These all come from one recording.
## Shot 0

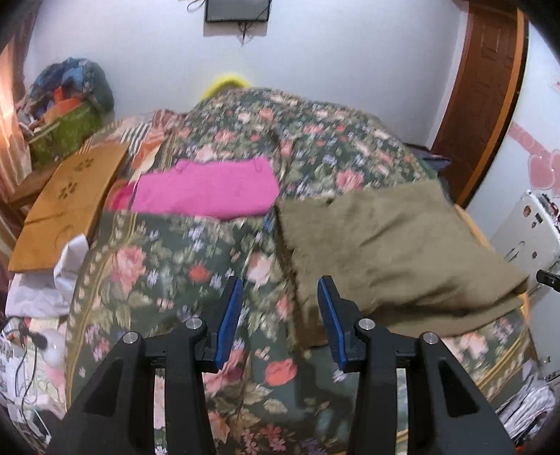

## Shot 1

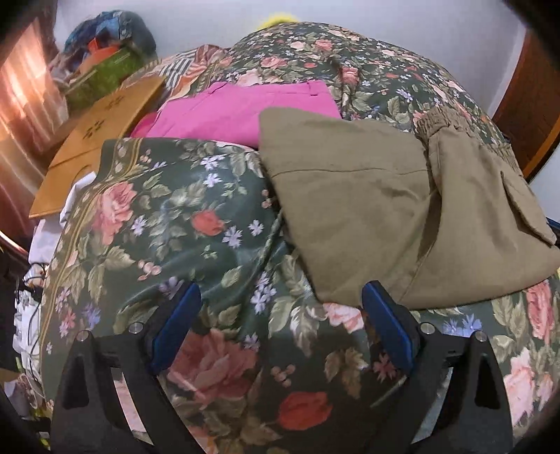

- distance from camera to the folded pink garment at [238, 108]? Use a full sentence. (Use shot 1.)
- From the lens, the folded pink garment at [238, 108] is about 23.5 centimeters away.
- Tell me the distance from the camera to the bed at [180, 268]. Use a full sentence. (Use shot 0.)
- The distance from the camera to the bed at [180, 268] is 22.5 centimeters.
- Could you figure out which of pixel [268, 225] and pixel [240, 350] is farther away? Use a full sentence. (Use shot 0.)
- Measured from the camera, the farther of pixel [268, 225] and pixel [240, 350] is pixel [268, 225].
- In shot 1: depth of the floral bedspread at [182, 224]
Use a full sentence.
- Relative to the camera, the floral bedspread at [182, 224] sits at a depth of 14.4 centimeters.
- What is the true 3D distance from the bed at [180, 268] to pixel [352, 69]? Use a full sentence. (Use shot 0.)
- The actual distance between the bed at [180, 268] and pixel [352, 69] is close to 180.3 centimeters.
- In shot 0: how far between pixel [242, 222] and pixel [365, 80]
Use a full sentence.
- The estimated distance from pixel [365, 80] to pixel [242, 222] is 178.0 centimeters.
